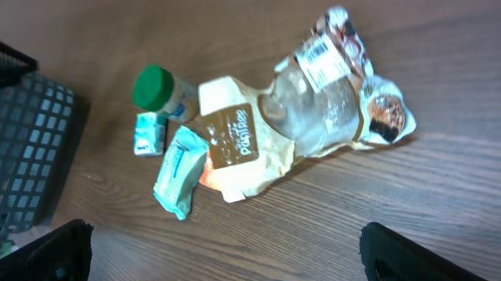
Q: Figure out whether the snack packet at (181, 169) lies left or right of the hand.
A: left
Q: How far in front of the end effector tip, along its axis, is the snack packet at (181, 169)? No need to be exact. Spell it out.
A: ten inches
